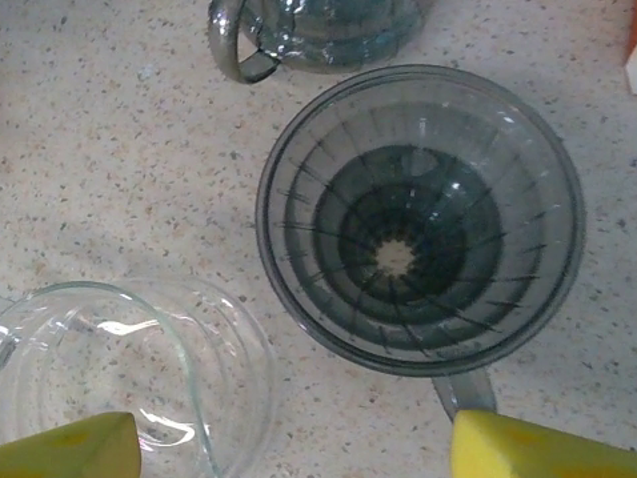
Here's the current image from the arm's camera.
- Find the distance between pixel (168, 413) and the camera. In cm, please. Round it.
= 24
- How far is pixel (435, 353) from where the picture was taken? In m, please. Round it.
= 0.17
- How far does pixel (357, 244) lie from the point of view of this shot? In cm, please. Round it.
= 24
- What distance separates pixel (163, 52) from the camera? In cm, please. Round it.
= 29
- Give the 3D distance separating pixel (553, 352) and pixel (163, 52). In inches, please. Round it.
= 10
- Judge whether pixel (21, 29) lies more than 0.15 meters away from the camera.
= Yes
